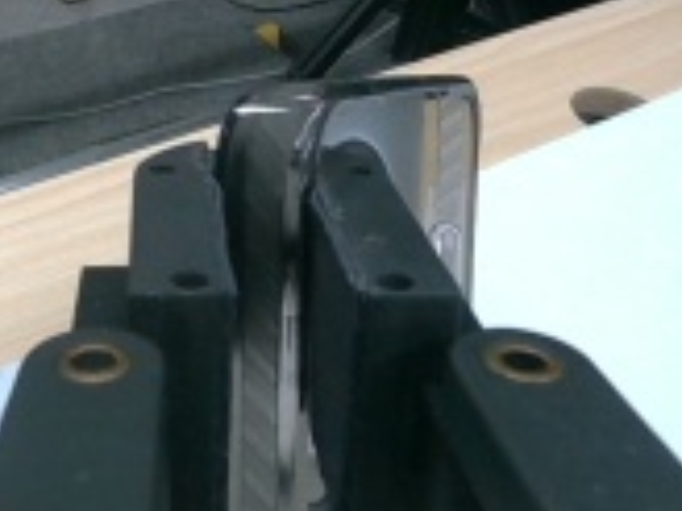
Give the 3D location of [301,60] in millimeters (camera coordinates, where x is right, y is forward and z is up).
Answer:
(-74, 1675, 365)

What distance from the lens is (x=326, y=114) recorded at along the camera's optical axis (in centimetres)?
10.7

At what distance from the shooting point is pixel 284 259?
0.328 feet

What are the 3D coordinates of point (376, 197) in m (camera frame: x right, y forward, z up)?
(0.003, 0.094, 0.006)

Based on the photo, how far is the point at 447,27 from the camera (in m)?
1.593

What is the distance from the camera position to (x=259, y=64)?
1.658 metres

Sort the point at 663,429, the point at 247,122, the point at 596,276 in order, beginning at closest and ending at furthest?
the point at 247,122, the point at 663,429, the point at 596,276

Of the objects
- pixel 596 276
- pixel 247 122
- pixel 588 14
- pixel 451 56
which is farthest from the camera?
pixel 588 14

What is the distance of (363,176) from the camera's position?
9.9 cm

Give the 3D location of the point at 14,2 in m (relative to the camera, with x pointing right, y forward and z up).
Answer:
(-0.640, 1.670, 0.499)

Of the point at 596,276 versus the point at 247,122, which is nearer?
the point at 247,122

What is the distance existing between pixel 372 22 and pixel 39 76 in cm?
61.0

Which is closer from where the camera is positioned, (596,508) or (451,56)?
(596,508)

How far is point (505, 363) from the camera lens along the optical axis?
0.247ft

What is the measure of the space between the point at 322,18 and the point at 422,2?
0.984 feet

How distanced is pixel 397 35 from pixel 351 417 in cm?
161.9

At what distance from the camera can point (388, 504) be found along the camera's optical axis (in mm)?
83

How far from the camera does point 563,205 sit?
403 millimetres

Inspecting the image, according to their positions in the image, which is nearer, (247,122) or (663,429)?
(247,122)

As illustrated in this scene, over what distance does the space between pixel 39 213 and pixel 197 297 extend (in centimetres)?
31.3

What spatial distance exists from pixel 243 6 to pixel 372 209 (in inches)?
70.68

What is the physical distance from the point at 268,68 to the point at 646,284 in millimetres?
1351

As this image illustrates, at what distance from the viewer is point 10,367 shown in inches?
11.21
